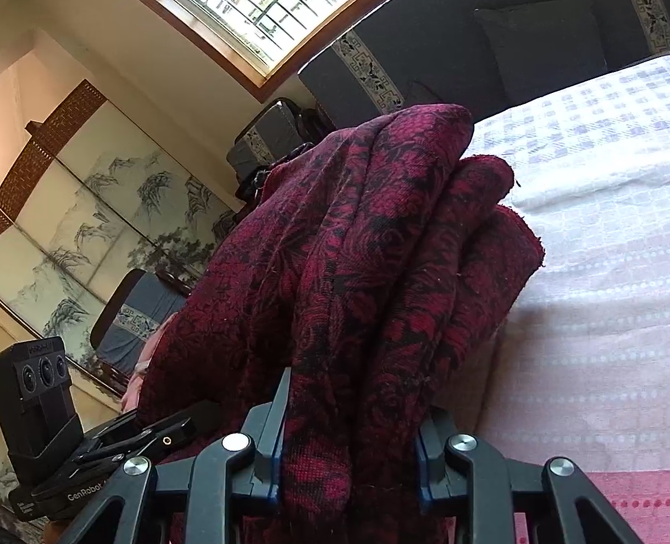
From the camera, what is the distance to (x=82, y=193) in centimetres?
162.0

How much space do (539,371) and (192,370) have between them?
179 mm

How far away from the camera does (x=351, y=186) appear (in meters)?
0.12

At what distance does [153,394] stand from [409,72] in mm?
1233

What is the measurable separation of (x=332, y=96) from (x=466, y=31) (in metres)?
0.61

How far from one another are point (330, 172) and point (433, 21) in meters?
1.11

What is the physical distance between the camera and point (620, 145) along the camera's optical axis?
193 mm

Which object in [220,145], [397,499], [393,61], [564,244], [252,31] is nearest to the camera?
[397,499]

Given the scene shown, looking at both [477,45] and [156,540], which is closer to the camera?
[156,540]

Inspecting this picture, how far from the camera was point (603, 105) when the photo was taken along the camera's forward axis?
0.757 ft

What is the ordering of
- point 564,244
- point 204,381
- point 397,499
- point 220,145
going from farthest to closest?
point 220,145
point 564,244
point 204,381
point 397,499

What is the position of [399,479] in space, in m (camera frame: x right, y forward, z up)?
(0.018, 0.081, -0.058)

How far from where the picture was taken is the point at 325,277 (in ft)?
0.34

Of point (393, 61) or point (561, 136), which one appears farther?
point (393, 61)

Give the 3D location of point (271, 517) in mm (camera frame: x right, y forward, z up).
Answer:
(-16, 65, -59)

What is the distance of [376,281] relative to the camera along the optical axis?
9.6 cm

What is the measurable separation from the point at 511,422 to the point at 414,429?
9.0 centimetres

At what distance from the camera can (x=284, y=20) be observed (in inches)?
54.76

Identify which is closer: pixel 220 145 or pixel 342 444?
pixel 342 444

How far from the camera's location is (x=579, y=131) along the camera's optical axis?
0.783 feet

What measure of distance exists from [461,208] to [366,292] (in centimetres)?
5.1

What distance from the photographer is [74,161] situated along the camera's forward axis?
156.4 centimetres

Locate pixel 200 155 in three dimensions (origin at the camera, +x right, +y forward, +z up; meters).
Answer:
(-0.886, 2.023, 0.777)
